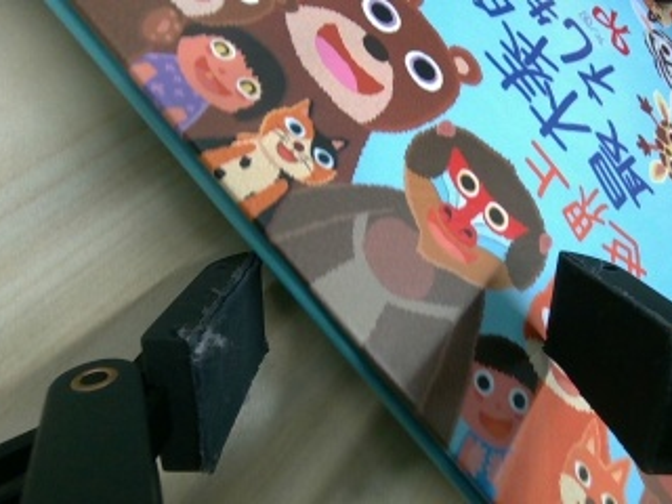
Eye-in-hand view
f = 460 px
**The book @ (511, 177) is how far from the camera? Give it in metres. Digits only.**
0.114

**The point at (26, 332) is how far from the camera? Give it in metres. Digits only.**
0.094

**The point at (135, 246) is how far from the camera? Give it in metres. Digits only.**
0.108

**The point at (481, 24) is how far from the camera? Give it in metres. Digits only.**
0.134

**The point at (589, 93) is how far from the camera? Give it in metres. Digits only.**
0.157

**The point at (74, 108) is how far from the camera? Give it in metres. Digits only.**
0.112

